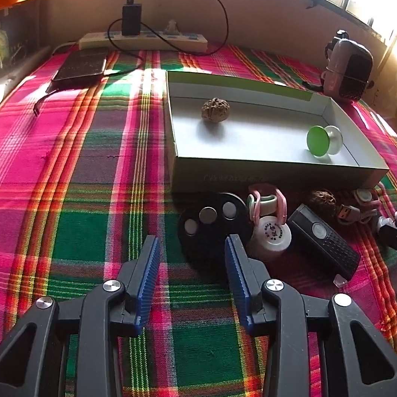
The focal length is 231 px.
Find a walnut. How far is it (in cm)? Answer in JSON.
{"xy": [216, 109], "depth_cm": 21.7}
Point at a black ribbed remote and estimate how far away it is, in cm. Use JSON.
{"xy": [324, 241], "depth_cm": 13.4}
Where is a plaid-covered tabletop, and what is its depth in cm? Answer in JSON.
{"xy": [102, 161], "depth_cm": 18.3}
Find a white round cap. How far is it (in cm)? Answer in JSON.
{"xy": [270, 233], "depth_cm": 13.7}
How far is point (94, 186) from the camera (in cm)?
16.5
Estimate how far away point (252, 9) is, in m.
0.43
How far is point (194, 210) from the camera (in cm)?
14.3
